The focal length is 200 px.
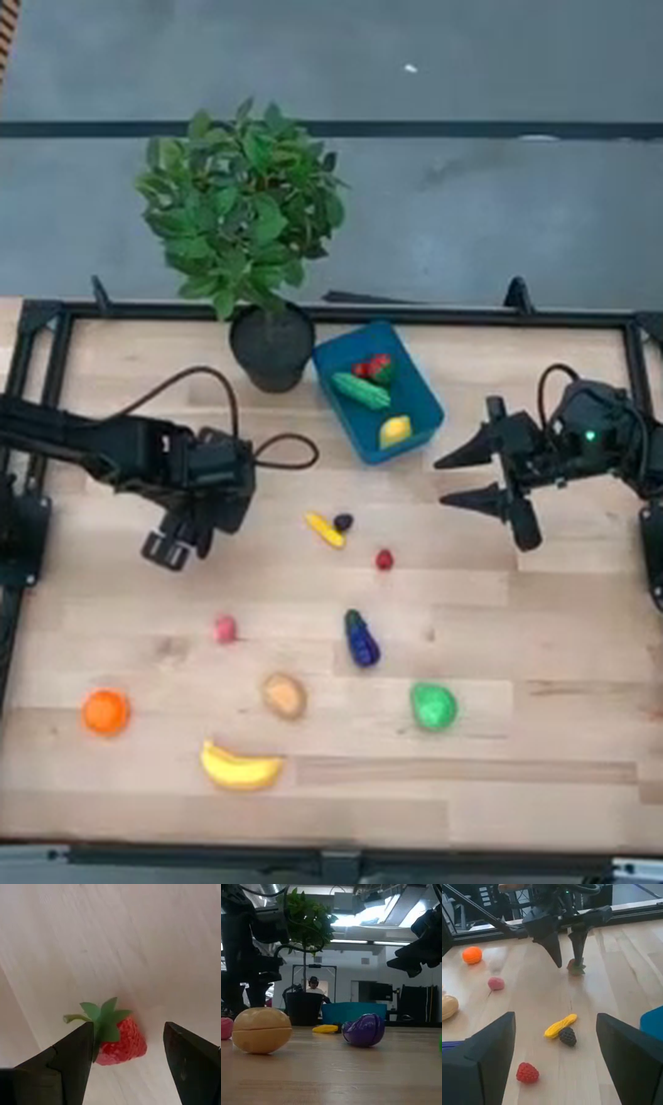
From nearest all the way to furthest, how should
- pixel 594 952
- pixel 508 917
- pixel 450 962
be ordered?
pixel 594 952
pixel 450 962
pixel 508 917

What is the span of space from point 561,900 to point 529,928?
0.074 m

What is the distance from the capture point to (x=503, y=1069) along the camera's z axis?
0.084 meters

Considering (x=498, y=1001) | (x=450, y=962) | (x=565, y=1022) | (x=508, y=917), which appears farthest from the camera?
(x=508, y=917)

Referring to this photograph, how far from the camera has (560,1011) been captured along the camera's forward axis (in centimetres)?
34.1

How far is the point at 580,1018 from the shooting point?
321 mm

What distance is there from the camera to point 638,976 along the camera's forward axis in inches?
15.20

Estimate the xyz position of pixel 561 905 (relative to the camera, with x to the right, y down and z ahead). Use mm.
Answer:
(16, -155, 348)

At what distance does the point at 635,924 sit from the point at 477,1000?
47.5 cm

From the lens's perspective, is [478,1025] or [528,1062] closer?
[528,1062]

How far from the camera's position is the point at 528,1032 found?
12.33 inches

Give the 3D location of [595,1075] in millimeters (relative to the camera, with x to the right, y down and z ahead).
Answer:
(52, 100, 248)

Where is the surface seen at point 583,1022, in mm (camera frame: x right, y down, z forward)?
(47, 44, 314)

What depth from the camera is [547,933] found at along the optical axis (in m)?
0.348

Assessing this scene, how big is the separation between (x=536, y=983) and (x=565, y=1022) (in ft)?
0.461

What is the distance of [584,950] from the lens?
501 millimetres

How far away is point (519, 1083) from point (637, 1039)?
0.214 m

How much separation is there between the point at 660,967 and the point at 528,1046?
0.294 metres

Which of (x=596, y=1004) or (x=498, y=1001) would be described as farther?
(x=498, y=1001)

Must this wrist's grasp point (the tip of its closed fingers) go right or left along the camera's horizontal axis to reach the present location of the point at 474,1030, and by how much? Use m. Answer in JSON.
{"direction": "left", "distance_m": 0.136}

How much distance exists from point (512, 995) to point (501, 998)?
0.079 ft

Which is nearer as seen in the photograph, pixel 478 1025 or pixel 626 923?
pixel 478 1025

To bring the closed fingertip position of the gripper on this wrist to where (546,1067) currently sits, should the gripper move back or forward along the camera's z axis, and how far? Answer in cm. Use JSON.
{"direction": "forward", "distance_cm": 15.8}

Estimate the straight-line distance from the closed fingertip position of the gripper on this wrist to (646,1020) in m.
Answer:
0.159

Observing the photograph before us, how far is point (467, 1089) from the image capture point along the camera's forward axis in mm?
51

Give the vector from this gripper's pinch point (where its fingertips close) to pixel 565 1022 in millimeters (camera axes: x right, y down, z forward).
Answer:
(17, 24, 197)

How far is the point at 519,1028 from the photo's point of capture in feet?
1.058
